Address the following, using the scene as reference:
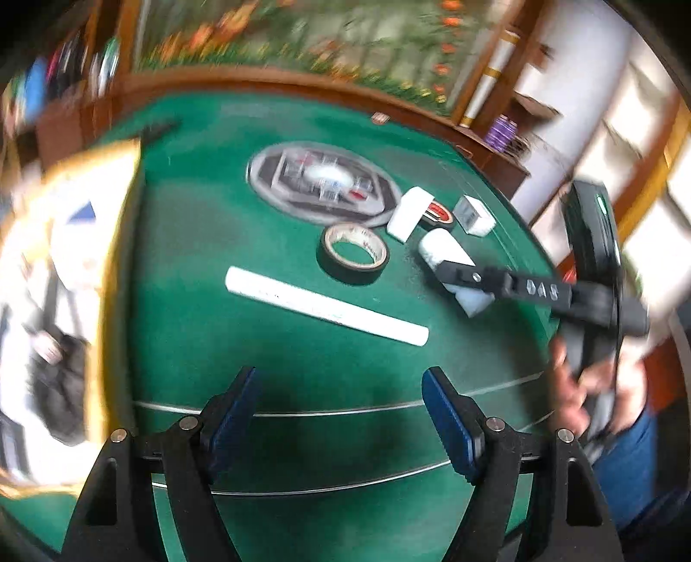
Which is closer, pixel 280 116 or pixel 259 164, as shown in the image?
pixel 259 164

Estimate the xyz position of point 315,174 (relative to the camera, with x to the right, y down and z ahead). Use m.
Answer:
(-0.031, -0.149, 0.294)

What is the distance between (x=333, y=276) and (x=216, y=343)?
100 millimetres

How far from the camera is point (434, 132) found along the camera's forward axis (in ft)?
3.866

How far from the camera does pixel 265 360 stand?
15.3cm

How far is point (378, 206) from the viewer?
289 millimetres

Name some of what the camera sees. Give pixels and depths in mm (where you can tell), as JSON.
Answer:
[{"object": "white tube", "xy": [326, 304], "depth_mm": 186}, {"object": "yellow bag", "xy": [108, 268]}]

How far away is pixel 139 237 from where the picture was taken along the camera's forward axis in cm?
17.2

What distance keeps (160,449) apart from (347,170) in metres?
0.347

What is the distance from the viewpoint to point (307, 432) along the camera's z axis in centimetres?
13.5

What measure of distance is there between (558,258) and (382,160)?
1.294 metres

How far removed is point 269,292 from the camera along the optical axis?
7.05 inches

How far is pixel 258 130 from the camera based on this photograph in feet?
1.127

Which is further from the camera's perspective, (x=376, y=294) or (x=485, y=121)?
(x=485, y=121)

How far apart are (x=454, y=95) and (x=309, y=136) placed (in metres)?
1.284

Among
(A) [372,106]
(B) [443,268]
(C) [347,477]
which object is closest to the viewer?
(C) [347,477]

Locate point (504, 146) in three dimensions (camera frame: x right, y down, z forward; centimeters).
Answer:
(93.3, -87.3, 112.5)

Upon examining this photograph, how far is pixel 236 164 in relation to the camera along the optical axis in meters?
0.268
